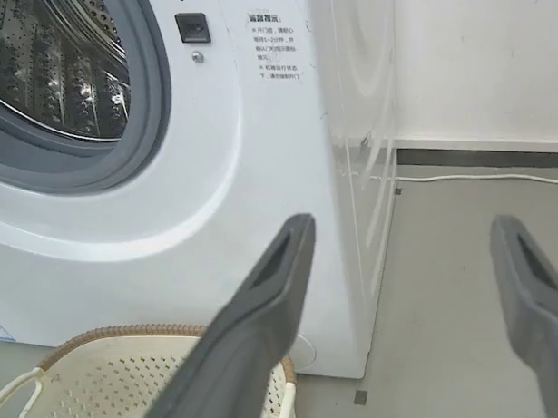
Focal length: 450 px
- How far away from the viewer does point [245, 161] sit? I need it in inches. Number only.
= 15
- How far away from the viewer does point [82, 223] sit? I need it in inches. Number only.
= 22
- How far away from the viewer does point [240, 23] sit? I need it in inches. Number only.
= 12
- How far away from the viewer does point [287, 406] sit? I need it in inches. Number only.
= 17
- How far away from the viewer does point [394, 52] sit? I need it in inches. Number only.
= 30
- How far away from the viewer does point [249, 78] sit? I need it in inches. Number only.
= 13
